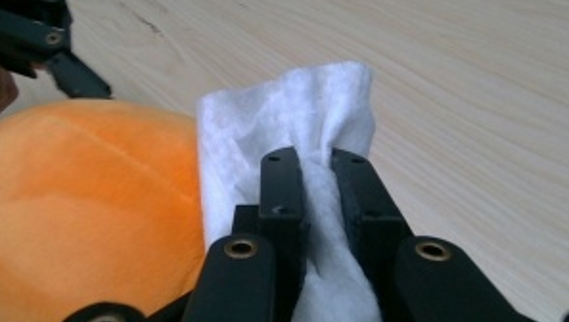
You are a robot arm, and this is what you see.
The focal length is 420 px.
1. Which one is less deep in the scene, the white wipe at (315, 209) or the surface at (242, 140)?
the white wipe at (315, 209)
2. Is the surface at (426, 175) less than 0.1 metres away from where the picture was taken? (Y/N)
N
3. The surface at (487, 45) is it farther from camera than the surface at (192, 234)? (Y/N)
Y
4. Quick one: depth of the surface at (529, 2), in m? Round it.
0.35 metres
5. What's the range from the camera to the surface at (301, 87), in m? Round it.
0.14 metres
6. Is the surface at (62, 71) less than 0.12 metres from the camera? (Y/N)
N
